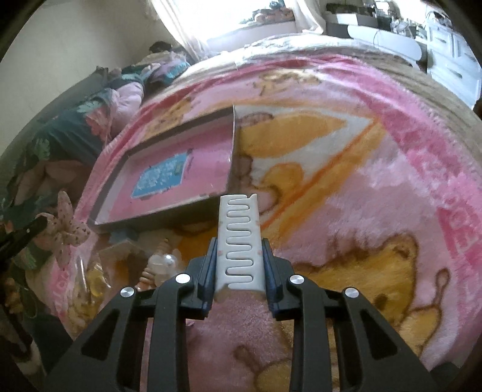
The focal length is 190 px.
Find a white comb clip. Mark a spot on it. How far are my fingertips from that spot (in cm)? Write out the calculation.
Where the fingertips would meet: at (240, 249), depth ≈ 12.9 cm
White comb clip: at (240, 268), depth ≈ 9.2 cm
Ahead = object depth − fingertip depth = 9.2 − 12.9 = -3.7 cm
Right of the fingertips ≈ 0.0 cm
Down from the fingertips ≈ 0.0 cm
Total distance = √(ahead² + right² + down²) = √((-3.7)² + 0.0² + 0.0²) = 3.7 cm
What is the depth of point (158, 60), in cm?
160.6
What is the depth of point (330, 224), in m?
0.166
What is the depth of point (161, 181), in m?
0.306
